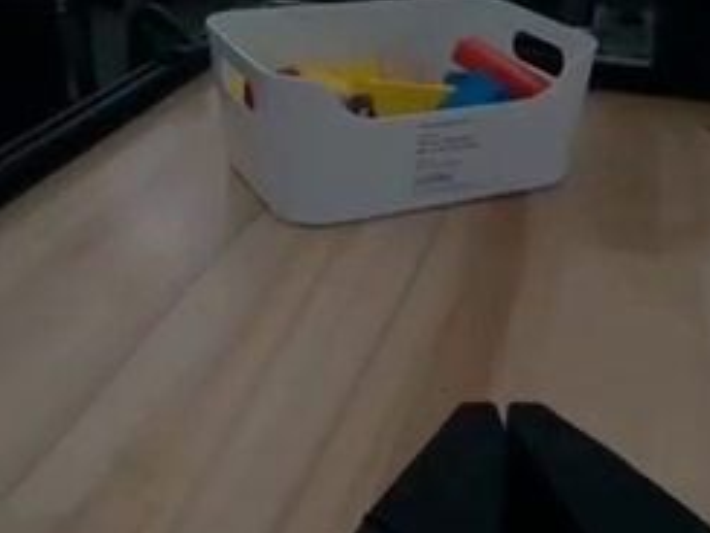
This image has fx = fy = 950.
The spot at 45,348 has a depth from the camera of 39.6 cm.
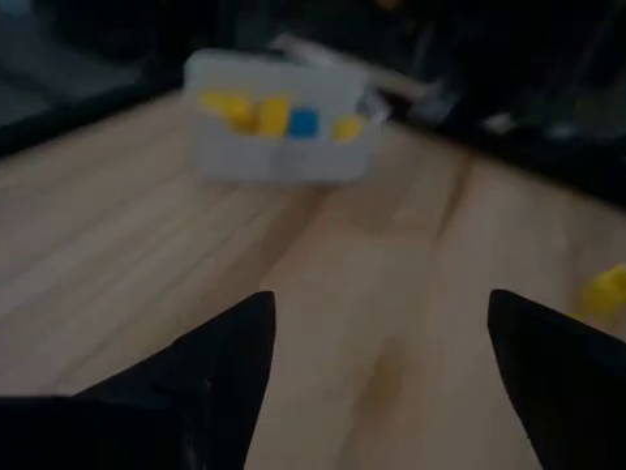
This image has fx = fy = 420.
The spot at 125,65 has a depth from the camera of 273.0 cm.
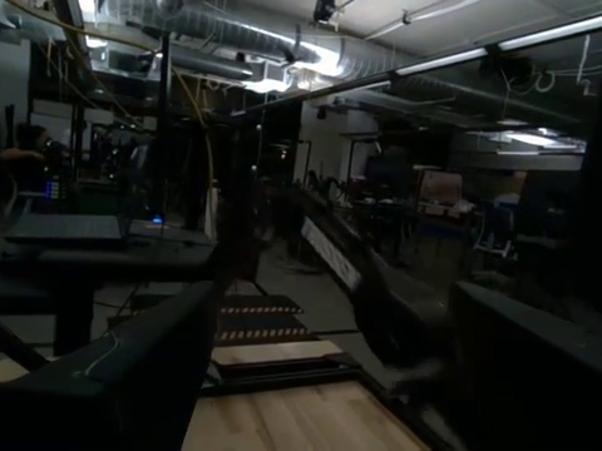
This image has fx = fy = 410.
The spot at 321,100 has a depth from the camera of 563.1 cm.
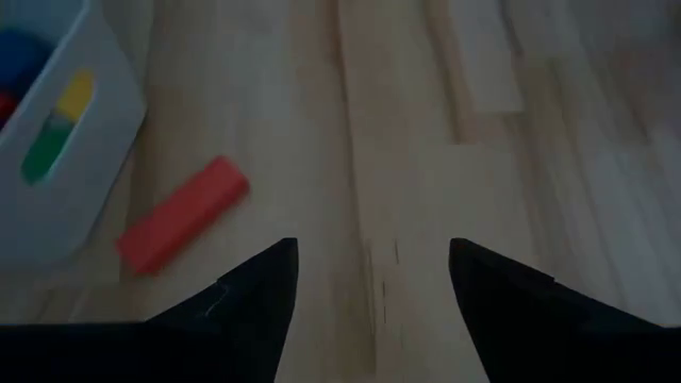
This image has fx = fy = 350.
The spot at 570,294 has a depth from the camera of 7.0 cm.
